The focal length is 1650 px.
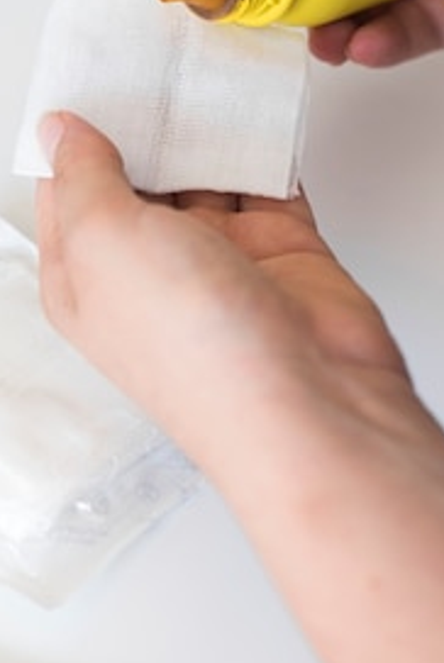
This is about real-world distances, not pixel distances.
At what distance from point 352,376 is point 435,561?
85mm

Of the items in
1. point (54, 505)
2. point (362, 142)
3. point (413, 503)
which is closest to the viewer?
point (413, 503)

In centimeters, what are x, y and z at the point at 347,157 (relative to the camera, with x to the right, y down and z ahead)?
(6, -8, 79)

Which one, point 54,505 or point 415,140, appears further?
point 415,140

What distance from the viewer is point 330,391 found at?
1.84 ft

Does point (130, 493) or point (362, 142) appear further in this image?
point (362, 142)

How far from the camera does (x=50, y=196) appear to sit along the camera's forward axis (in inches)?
25.1

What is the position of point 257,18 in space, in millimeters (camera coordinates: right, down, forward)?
(15, -133, 695)

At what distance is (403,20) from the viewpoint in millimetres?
810

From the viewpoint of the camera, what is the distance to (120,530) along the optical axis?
2.14ft

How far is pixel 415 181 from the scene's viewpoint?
30.7 inches

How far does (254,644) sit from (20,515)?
10 cm

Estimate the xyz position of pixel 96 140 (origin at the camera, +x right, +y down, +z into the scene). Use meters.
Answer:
(-0.05, -0.07, 0.64)

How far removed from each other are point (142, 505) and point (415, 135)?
252 millimetres

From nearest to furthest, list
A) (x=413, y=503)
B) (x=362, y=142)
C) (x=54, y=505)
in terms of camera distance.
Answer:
(x=413, y=503) → (x=54, y=505) → (x=362, y=142)

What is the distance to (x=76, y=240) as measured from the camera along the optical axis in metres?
0.61

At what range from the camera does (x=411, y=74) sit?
0.83 m

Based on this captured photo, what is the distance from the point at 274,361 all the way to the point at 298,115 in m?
0.18

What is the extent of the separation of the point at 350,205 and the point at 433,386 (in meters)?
0.11

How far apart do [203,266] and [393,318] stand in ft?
0.54

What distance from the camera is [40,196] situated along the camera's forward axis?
65cm

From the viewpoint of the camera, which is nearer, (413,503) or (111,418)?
(413,503)

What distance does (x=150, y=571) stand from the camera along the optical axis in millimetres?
645
